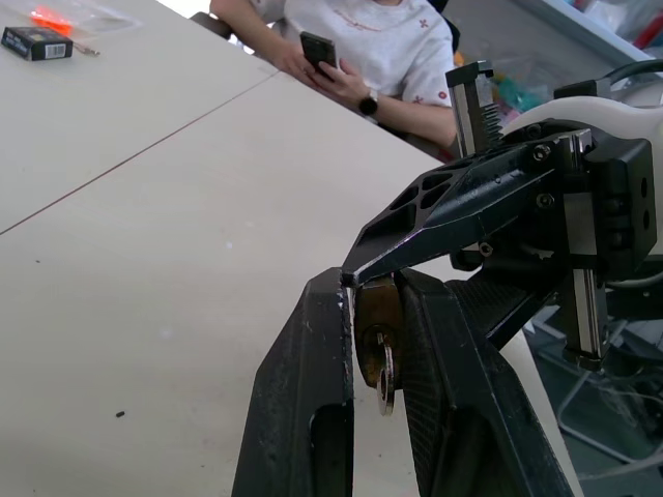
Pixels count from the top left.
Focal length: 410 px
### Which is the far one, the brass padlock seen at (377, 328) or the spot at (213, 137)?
Farther: the spot at (213, 137)

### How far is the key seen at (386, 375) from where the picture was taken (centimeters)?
About 8.3 cm.

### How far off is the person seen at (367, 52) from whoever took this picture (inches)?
Close to 36.0 in.

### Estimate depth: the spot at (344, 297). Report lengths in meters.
Its depth is about 0.079 m.

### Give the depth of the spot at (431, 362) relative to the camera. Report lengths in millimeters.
Estimated at 65 mm.

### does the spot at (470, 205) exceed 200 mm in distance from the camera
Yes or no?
No.

